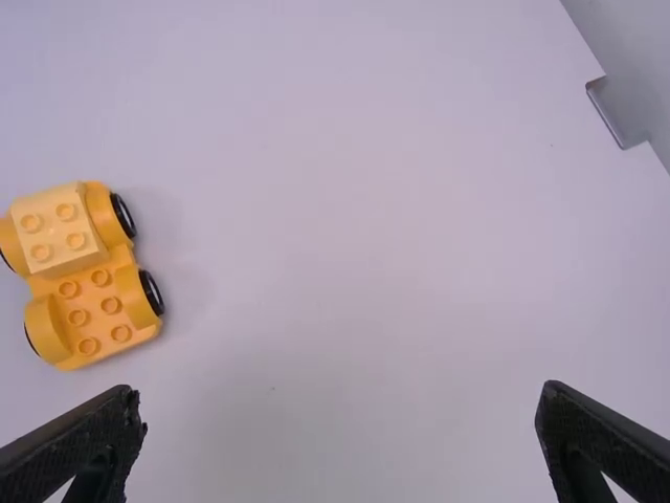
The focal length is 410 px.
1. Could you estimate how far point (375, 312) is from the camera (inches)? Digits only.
10
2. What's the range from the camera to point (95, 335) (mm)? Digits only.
207
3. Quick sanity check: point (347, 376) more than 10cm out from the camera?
yes
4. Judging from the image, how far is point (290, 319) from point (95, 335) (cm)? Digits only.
10
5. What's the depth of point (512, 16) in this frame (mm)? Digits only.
343
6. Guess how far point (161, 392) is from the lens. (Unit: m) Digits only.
0.23
